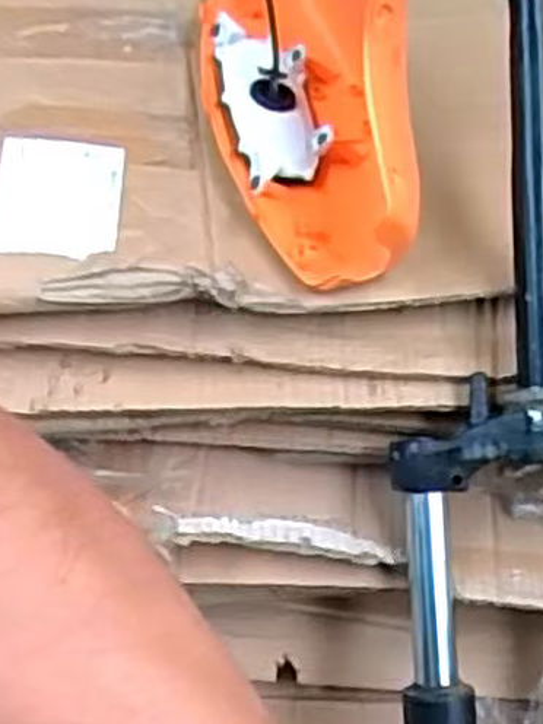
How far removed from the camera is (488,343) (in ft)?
2.066

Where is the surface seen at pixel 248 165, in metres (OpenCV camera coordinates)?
(-0.012, -0.115, 0.630)

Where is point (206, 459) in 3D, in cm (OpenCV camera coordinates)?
(-4.0, 6.2, 66.8)

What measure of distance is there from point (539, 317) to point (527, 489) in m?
0.135

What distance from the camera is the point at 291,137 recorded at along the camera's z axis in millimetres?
653

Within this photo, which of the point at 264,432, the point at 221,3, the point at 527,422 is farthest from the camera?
the point at 221,3

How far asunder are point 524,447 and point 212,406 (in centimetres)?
18.2

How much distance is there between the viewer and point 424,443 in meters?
0.608

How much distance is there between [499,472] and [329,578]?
0.429 ft

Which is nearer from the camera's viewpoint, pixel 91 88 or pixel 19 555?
pixel 19 555

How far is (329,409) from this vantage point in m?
0.617

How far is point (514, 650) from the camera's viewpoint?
0.722 meters

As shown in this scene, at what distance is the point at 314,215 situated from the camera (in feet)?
2.077

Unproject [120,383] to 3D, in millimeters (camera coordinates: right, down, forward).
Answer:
(-86, 13, 618)

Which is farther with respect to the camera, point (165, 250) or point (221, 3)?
point (221, 3)

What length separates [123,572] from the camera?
0.778 ft

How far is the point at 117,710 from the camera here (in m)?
0.214

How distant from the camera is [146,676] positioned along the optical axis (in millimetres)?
219

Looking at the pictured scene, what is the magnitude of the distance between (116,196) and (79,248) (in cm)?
3.9

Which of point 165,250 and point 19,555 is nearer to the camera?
point 19,555

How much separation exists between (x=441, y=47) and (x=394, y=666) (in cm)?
43.9

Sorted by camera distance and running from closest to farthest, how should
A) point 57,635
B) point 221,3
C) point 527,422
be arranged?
point 57,635, point 527,422, point 221,3

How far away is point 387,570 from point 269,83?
0.309 m
